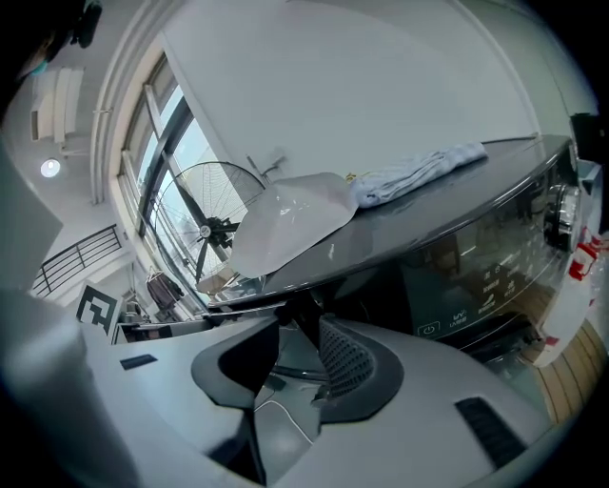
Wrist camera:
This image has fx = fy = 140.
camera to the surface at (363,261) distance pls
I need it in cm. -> 9.7cm
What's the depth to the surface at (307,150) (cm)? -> 71.1cm
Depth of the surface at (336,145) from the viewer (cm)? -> 66.3cm
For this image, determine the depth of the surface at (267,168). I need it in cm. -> 80.2cm
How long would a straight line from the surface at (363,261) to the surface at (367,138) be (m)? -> 0.818m
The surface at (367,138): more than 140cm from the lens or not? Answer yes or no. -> no
